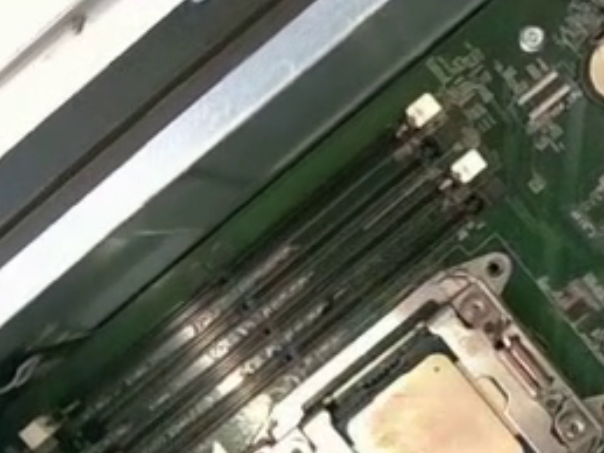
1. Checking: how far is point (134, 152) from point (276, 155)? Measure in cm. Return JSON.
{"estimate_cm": 12.4}
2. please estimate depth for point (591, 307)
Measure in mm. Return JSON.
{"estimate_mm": 274}
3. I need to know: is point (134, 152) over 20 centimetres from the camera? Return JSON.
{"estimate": false}
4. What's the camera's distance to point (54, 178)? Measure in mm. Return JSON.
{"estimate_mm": 138}
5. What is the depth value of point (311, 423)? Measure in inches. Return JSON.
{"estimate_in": 11.0}
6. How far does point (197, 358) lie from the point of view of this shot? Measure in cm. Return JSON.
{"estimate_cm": 28.8}
